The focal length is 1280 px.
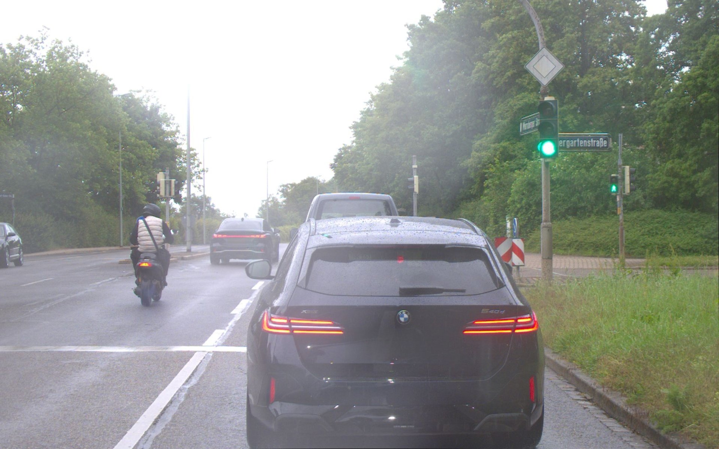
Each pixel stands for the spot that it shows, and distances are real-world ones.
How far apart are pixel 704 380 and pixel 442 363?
2.82 m

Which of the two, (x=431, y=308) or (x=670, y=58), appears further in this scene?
(x=670, y=58)

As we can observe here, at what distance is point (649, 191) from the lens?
1844 inches

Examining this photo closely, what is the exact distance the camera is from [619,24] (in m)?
57.1

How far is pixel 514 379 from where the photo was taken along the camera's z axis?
7.27 meters

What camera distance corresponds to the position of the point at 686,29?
50.1m

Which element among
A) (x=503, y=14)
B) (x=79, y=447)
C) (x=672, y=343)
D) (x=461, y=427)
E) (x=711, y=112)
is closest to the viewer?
(x=461, y=427)

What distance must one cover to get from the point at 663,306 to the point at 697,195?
34.8 m

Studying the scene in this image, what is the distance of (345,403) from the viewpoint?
283 inches

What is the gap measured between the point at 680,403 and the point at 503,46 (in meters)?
54.1

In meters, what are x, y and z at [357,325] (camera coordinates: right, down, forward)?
(0.00, 0.59, 7.21)

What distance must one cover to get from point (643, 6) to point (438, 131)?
37.8ft

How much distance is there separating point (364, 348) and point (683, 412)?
263 centimetres

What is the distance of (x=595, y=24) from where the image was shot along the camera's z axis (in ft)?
194

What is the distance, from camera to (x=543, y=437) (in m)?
7.19

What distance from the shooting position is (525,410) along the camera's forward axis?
7.24 metres

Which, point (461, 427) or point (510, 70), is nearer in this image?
point (461, 427)

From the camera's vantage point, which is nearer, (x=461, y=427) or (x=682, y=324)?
(x=461, y=427)

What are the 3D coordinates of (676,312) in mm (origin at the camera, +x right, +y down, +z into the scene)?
(3294, 954, 13216)

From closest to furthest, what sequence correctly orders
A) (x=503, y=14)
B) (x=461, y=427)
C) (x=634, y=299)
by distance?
(x=461, y=427)
(x=634, y=299)
(x=503, y=14)

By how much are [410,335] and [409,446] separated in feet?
2.00

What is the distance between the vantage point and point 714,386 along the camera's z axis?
8.94 m

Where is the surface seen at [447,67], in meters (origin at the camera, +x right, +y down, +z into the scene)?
(4.58, -7.72, 65.12)
